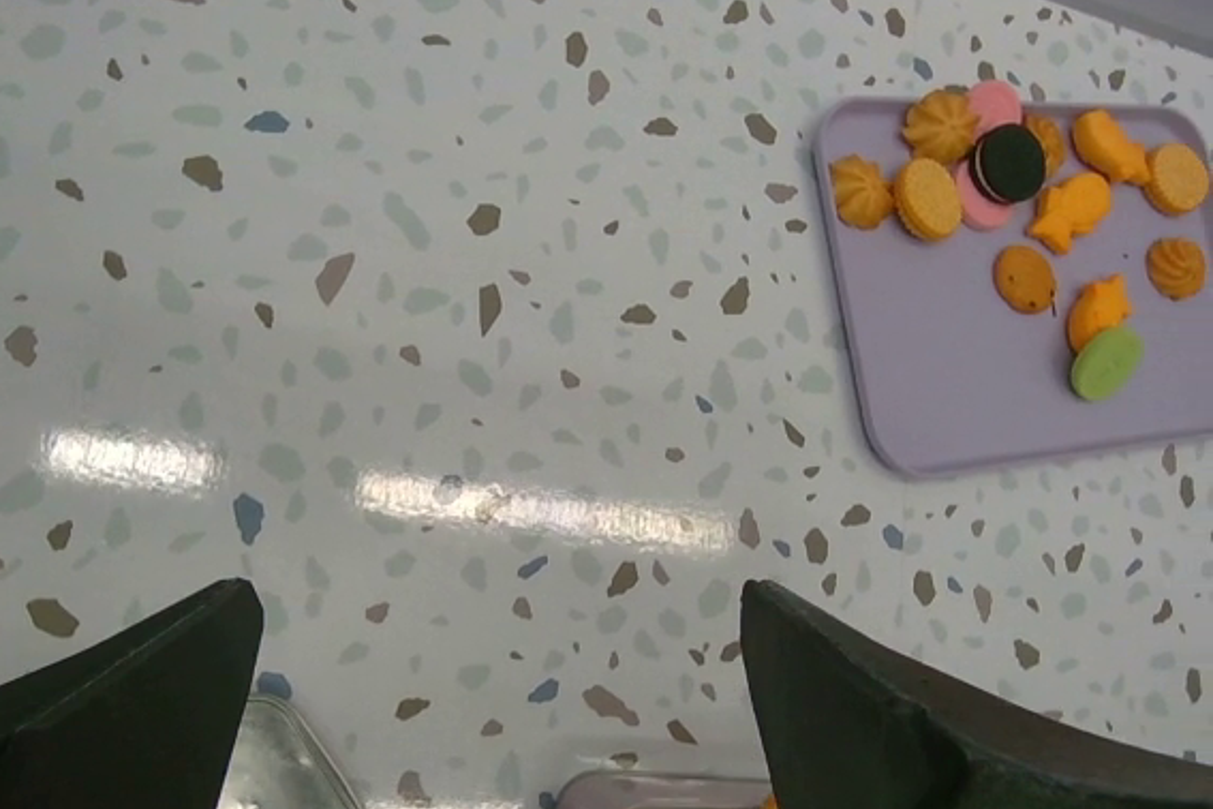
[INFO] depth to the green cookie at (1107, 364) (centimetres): 48.7
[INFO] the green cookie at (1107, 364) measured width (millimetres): 50
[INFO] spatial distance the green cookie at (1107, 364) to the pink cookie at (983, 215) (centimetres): 11.5
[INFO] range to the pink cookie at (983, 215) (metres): 0.492
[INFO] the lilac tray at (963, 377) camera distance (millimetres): 480
